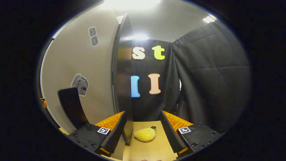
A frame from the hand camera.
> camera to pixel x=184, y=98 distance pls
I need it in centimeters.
74.1
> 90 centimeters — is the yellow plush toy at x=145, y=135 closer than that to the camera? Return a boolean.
true
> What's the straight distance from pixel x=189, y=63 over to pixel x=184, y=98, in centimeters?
47.0
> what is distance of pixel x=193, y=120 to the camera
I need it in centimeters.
51.0
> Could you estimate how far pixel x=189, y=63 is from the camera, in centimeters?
66.4
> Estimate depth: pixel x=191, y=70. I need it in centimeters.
63.4
